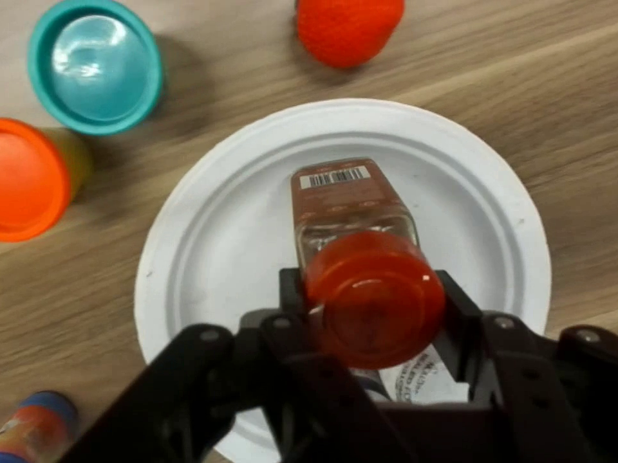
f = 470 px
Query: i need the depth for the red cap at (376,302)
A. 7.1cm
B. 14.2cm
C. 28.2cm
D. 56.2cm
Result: B
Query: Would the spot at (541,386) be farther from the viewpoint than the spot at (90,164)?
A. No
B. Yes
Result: A
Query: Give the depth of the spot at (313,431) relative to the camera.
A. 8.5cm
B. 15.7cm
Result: A
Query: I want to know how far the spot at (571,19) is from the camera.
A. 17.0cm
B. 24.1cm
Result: B
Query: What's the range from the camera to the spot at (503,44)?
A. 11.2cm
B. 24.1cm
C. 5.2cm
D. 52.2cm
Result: B
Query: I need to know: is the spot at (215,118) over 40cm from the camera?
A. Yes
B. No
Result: B
